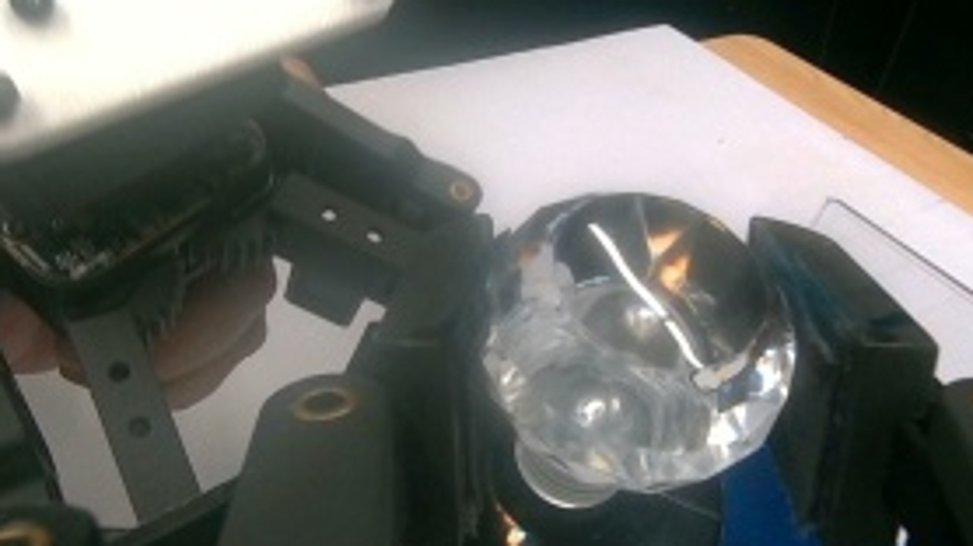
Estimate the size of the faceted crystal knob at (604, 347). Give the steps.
Actual size ~ 3.5 cm
Edges: (487, 377), (783, 303)
Apparent size = sqrt((783 - 487)**2 + (377 - 303)**2) = 305 px
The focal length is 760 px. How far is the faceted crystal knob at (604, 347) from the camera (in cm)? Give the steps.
Depth = focal length * actual size / apparent size = 760 * 3.5 / 305 = 8.7 cm
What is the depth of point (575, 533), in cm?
10.9
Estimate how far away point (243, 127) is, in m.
0.14
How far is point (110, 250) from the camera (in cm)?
13.2
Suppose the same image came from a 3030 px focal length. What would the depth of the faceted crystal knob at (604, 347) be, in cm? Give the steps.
Depth = focal length * actual size / apparent size = 3030 * 3.5 / 305 = 34.8 cm
